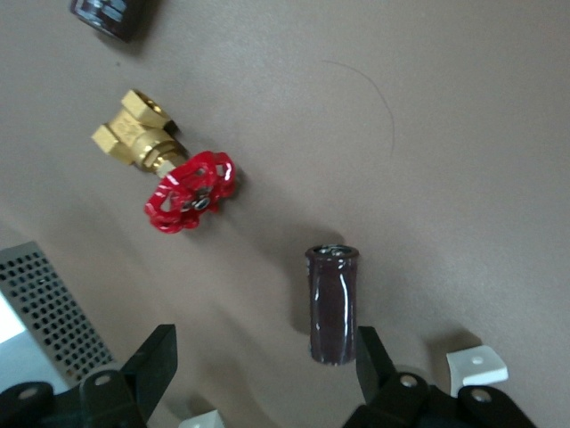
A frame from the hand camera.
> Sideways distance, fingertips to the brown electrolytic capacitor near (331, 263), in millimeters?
right by 34
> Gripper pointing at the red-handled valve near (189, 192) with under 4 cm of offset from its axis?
nope
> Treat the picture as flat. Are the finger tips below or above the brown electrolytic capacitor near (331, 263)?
below
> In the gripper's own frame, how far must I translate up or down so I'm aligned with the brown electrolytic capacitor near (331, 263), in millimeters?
up by 36
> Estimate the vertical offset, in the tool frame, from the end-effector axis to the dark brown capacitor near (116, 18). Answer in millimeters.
up by 159
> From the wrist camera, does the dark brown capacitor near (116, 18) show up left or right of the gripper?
left
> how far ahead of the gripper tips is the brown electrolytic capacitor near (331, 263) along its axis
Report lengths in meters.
0.022
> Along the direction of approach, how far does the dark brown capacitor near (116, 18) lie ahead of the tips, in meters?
0.018
